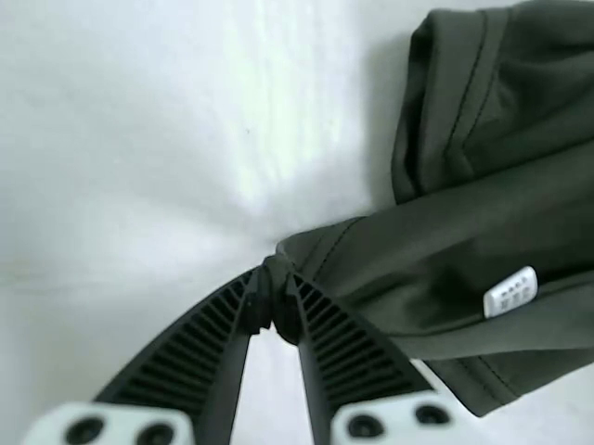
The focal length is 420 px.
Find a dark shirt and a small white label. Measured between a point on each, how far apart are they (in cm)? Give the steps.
Dark shirt: at (464, 240), depth: about 13.8 cm
Small white label: at (510, 292), depth: about 14.3 cm
Gap in the image plane: about 2.5 cm
Depth gap = 14.3 - 13.8 = 0.5 cm
Distance = sqrt(gap in the image plane^2 + depth gap^2) = sqrt(2.5^2 + 0.5^2) = 2.5 cm
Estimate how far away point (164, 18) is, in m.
0.126
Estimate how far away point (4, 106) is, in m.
0.136
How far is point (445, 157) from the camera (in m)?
0.133
